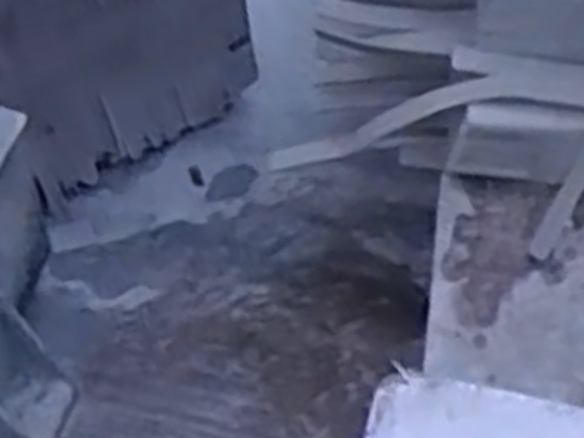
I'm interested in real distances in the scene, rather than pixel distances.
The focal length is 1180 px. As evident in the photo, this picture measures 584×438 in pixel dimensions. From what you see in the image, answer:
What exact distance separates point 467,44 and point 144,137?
1.804 feet

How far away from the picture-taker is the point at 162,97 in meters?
1.76

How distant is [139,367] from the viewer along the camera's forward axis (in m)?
1.60

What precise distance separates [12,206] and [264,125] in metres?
0.51

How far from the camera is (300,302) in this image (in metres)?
1.66

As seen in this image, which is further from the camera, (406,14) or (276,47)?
(276,47)

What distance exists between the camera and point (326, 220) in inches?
68.83

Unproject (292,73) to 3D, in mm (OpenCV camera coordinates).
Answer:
(0, -233, 1887)

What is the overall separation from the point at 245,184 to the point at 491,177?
469 mm

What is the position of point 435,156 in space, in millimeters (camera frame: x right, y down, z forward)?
(184, -80, 1514)

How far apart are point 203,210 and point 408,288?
13.45 inches

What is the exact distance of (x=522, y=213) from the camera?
143.0cm

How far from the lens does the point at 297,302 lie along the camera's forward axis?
5.450 feet

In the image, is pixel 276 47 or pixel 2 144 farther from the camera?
pixel 276 47

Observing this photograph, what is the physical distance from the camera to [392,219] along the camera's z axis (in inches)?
67.89

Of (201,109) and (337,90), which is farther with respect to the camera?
(201,109)

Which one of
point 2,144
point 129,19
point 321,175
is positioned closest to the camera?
point 2,144

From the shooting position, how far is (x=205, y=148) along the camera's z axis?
1849 mm

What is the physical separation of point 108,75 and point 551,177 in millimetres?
649

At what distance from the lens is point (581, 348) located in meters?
1.31

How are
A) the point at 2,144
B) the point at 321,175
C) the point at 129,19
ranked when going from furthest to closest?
the point at 321,175
the point at 129,19
the point at 2,144

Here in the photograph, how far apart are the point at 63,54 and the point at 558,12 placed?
2.193ft

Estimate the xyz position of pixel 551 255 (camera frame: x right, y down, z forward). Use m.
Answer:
(0.302, 0.042, 1.386)
